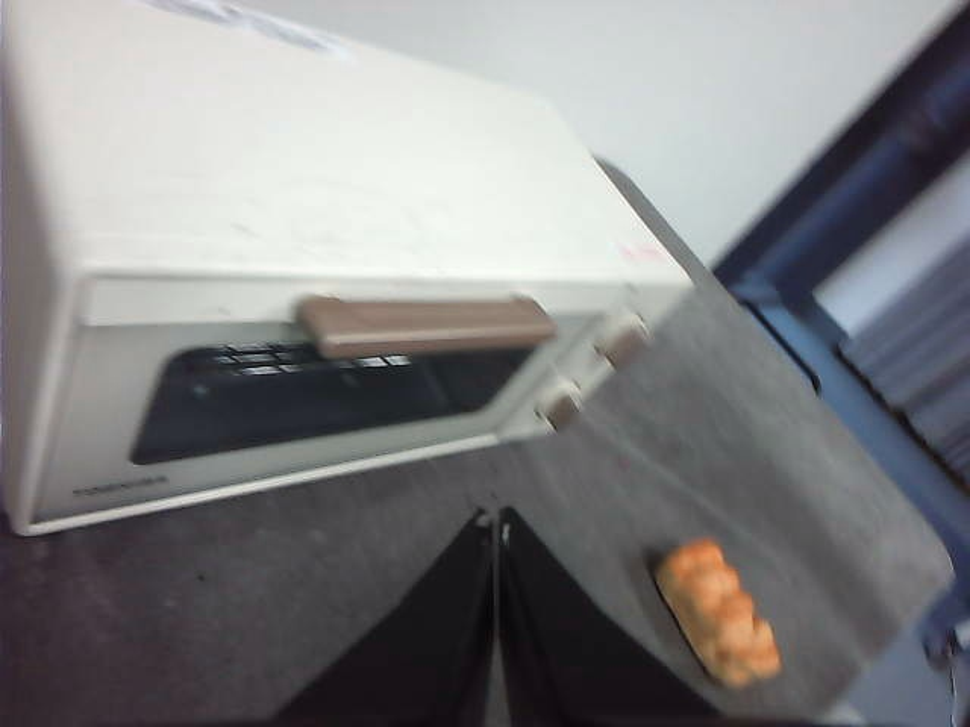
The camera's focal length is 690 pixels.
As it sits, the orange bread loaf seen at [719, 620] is 5 cm tall.
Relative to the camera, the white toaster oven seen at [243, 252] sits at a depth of 25 cm.
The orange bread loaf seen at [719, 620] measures 6 cm across.
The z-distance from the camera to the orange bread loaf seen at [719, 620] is 50 cm.
